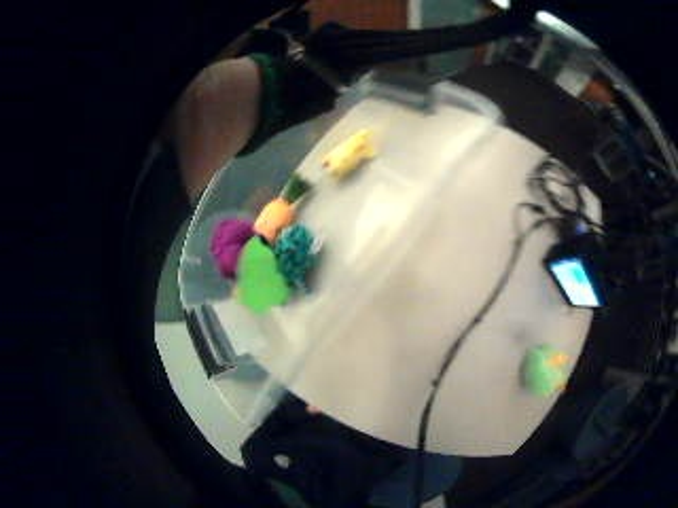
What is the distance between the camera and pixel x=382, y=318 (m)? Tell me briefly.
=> Looks like 0.28 meters.
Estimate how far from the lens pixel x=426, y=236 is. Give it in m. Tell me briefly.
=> Close to 0.30 meters.
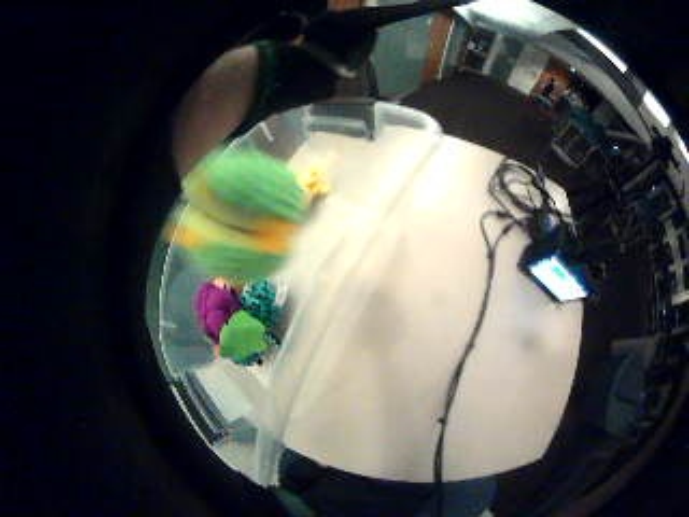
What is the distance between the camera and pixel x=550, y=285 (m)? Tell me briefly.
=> Looks like 0.24 meters.
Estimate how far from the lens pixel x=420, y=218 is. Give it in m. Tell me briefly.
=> Close to 0.33 meters.
